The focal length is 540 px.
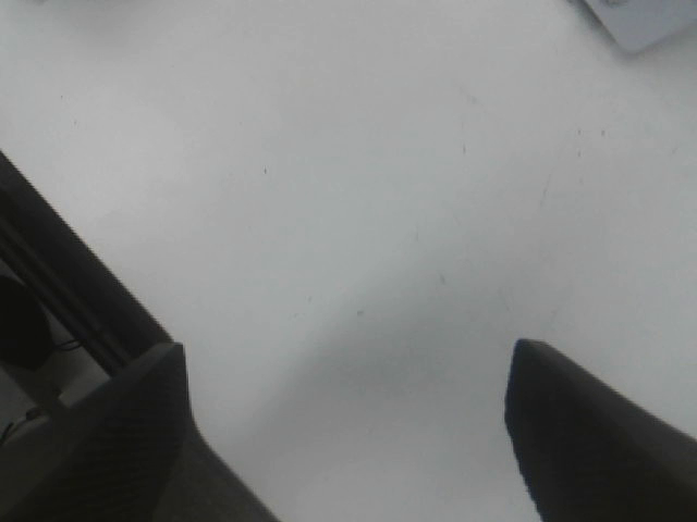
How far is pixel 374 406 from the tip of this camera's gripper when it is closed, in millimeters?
210

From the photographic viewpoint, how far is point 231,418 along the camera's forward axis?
1.007ft

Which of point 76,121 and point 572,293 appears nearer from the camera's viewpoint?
point 76,121

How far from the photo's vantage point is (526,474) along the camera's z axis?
0.368 feet

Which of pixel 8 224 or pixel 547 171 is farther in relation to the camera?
pixel 547 171

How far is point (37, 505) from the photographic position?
63 millimetres

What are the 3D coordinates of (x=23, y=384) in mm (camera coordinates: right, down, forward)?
(-174, 78, 294)

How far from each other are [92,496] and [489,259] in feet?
0.941

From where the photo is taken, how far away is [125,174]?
304 mm

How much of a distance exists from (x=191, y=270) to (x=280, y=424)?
101 mm

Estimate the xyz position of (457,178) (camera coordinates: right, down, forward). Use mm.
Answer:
(67, -37, 334)

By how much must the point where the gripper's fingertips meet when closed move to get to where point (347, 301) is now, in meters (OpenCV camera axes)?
(-0.001, 0.006, 0.200)

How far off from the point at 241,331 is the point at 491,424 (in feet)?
0.525

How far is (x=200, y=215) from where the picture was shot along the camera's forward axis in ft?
1.013

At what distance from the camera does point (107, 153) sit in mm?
303

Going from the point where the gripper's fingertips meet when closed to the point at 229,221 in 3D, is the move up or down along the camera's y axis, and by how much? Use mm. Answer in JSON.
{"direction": "up", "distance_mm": 42}

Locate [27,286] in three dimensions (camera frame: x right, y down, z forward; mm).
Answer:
(-173, 25, 296)

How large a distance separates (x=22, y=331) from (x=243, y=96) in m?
0.176

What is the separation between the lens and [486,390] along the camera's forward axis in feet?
1.083

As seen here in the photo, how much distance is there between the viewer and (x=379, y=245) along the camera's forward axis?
324mm

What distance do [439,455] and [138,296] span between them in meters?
0.196

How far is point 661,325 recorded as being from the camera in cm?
35.2

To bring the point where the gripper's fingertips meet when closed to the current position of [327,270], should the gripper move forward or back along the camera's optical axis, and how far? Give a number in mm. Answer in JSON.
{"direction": "forward", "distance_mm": 199}

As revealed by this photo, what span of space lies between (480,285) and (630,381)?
0.115m
